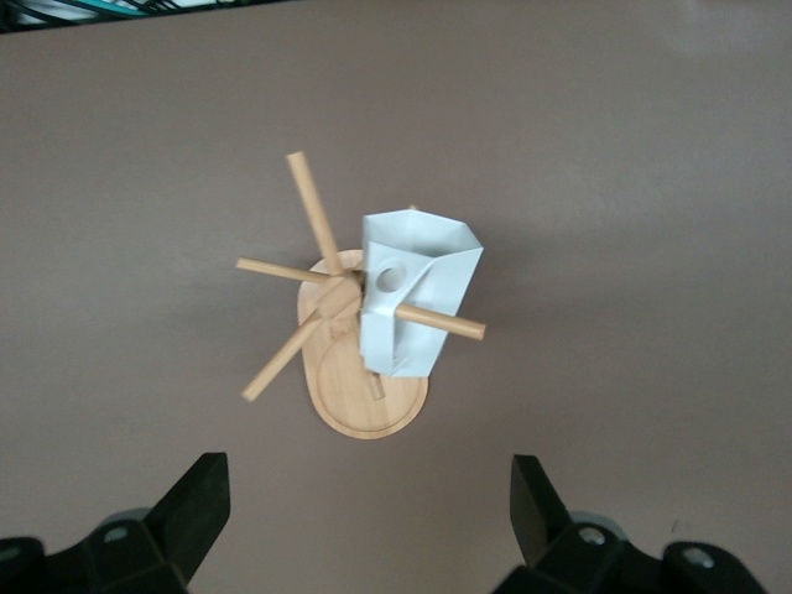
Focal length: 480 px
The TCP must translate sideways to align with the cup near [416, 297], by 2.0 centimeters right.
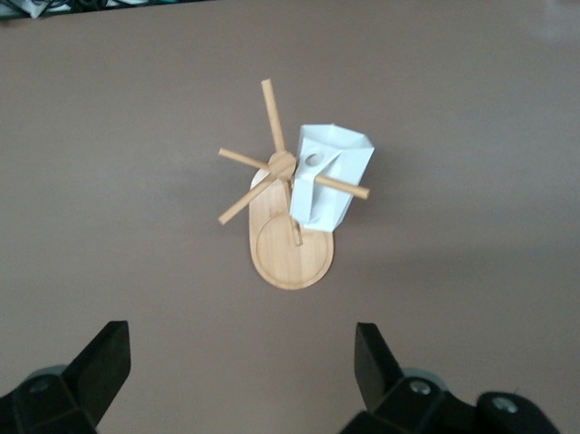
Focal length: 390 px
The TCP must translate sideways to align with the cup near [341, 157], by 8.6 centimeters right.
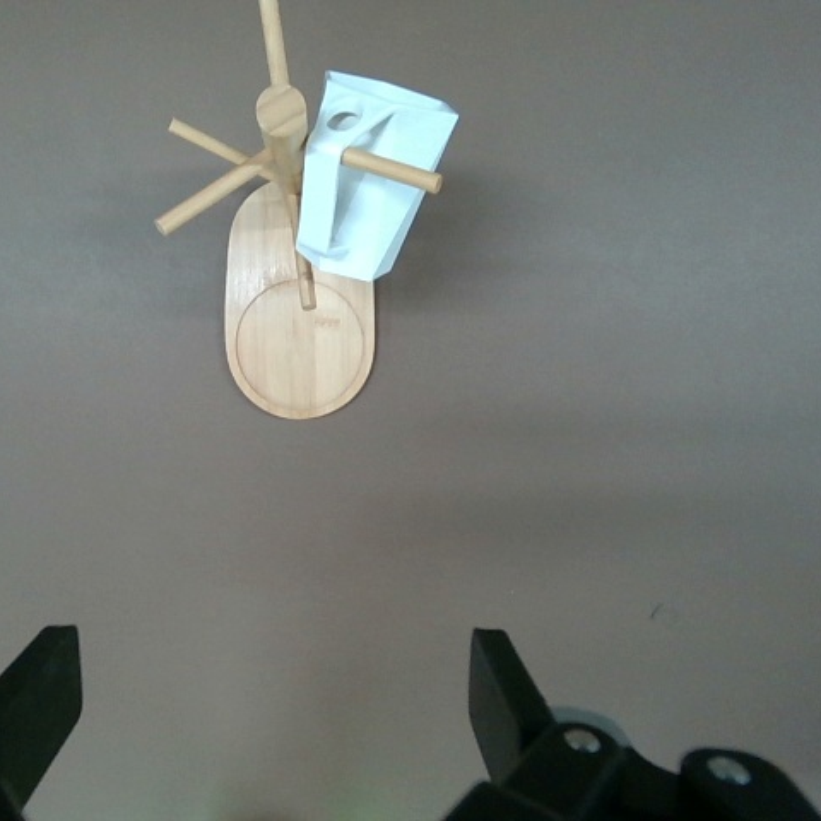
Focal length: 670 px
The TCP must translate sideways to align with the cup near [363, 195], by 3.6 centimeters right.
